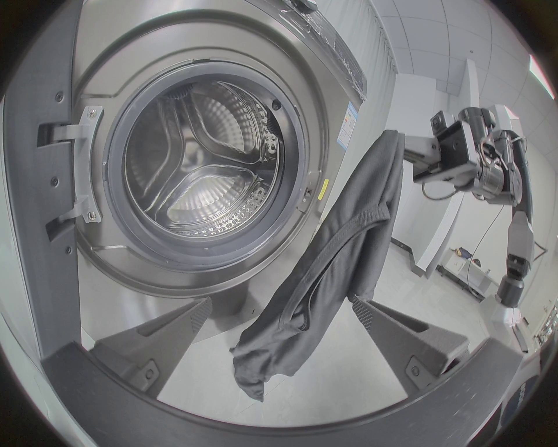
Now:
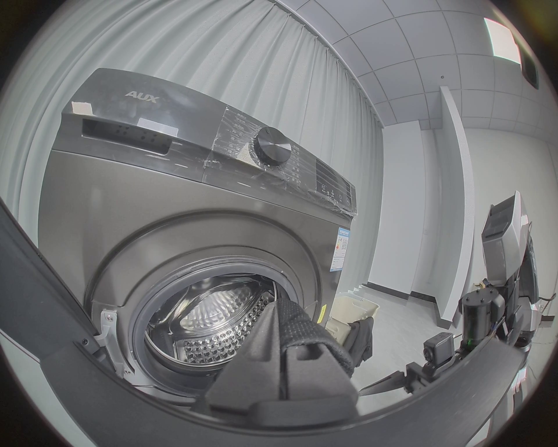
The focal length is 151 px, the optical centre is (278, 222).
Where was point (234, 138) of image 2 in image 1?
out of view
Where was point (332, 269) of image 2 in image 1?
[339, 141]
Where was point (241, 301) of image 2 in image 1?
[234, 192]
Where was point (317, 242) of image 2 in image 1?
[330, 99]
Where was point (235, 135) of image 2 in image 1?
out of view
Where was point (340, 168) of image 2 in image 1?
hidden
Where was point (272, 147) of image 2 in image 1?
out of view
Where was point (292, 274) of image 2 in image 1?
[303, 119]
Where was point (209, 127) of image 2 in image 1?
out of view
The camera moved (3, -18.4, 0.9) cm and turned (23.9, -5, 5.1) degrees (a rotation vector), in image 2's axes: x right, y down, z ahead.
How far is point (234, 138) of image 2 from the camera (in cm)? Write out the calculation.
Match in image 1: out of view, so can't triangulate
Estimated depth ≈ 18.2 cm
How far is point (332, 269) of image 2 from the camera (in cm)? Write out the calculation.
Match in image 1: (339, 141)
Lens distortion: too large to triangulate
Estimated depth ≈ 36.0 cm
